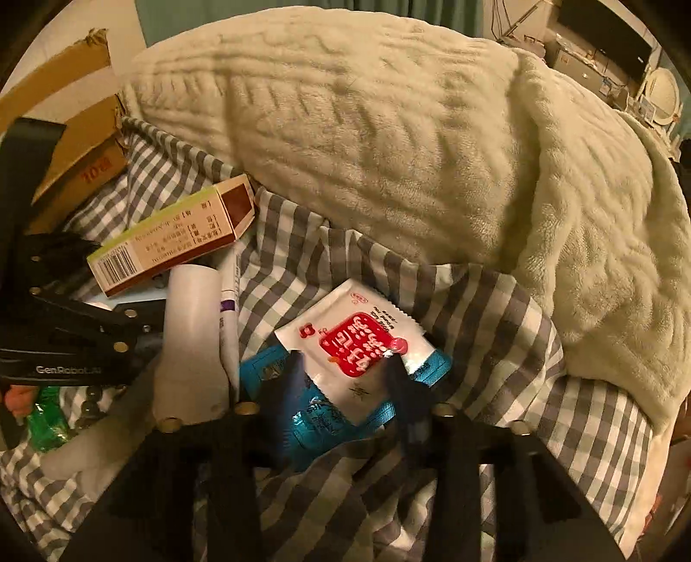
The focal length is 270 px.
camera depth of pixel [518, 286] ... 96 mm
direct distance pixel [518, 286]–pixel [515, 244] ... 19 mm
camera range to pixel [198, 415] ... 96 mm
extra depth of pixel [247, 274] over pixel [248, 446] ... 104 mm
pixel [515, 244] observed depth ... 99 mm
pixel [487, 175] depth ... 98 mm
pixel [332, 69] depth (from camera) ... 110 mm
